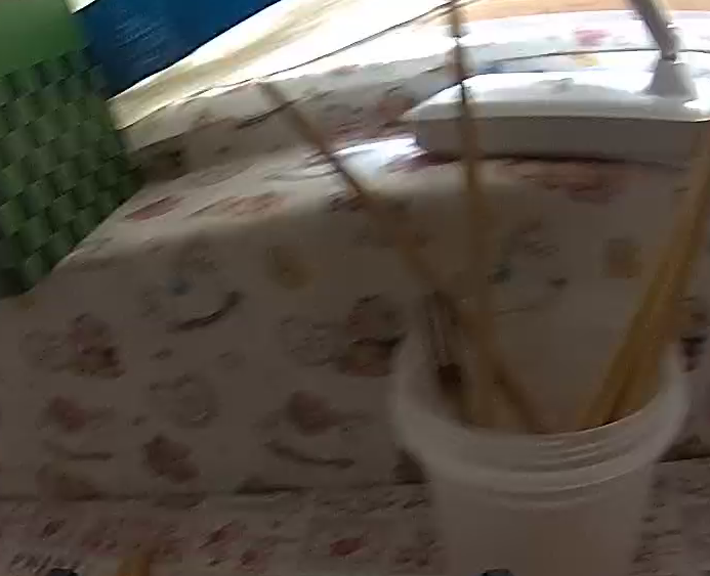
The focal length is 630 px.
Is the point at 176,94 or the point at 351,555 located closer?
the point at 351,555

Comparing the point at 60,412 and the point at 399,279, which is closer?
the point at 399,279

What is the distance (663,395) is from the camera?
0.552ft

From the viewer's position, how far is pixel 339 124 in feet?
1.089

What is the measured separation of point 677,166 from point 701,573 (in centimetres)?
15.8

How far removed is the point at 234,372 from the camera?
278mm

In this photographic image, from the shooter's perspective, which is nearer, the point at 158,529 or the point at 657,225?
the point at 657,225

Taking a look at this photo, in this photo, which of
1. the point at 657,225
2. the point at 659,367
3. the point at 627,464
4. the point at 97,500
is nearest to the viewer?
the point at 627,464

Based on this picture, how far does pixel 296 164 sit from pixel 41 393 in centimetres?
17.6

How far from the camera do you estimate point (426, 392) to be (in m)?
0.213

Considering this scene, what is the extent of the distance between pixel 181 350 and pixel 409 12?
0.205 metres

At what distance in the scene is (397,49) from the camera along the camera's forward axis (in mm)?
320

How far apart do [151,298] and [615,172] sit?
0.196 m

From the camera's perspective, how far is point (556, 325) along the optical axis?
24.2 cm

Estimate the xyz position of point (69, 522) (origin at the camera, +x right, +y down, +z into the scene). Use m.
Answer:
(-0.163, 0.130, 0.313)

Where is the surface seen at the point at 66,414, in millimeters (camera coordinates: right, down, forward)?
(-152, 63, 302)

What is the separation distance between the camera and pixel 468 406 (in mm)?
220

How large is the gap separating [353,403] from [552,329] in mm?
93

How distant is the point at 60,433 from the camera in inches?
12.12

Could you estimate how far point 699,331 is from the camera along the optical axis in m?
0.239

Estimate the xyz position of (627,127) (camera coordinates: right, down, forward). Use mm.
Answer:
(98, -61, 208)

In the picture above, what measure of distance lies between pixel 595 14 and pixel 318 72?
157 millimetres

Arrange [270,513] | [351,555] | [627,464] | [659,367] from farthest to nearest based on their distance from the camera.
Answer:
[270,513]
[351,555]
[659,367]
[627,464]
